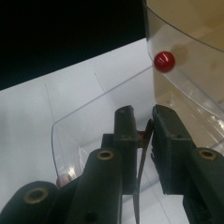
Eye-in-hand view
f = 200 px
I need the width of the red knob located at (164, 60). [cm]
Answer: 1.6 cm
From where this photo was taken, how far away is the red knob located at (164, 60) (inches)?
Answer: 6.2 in
